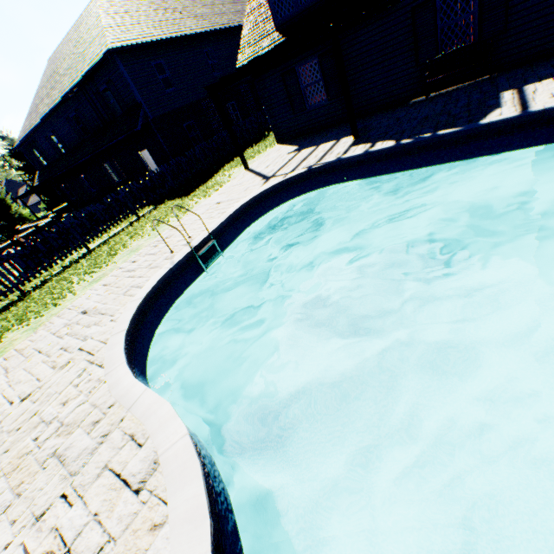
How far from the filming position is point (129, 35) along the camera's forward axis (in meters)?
16.0

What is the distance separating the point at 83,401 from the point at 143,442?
1.53m

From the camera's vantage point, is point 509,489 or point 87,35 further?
point 87,35

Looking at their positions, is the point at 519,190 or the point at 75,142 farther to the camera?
the point at 75,142

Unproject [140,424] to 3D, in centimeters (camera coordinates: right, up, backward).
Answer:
(-150, -163, -305)

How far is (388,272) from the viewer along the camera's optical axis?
7.23m

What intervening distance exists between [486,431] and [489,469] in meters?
0.49

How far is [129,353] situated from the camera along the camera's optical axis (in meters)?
4.57

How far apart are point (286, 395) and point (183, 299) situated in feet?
10.5

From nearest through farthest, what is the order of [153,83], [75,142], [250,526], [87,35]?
1. [250,526]
2. [153,83]
3. [87,35]
4. [75,142]

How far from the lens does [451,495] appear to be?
11.6 feet

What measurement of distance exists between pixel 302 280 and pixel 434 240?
377 centimetres

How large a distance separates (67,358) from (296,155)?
9.28m

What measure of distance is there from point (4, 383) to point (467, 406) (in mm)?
7847

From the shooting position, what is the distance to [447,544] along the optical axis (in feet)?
10.6

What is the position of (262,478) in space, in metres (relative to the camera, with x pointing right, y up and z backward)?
(-0.23, -3.28, -4.52)

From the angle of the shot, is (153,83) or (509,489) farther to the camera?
(153,83)

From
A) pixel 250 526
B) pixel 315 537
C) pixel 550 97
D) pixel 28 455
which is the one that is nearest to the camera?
pixel 250 526

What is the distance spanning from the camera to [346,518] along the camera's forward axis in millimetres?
3734

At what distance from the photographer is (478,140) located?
611cm

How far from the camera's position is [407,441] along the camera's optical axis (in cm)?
417

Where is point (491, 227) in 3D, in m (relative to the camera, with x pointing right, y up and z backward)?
(5.48, 1.27, -7.09)

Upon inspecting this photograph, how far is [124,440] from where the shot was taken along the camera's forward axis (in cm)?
297
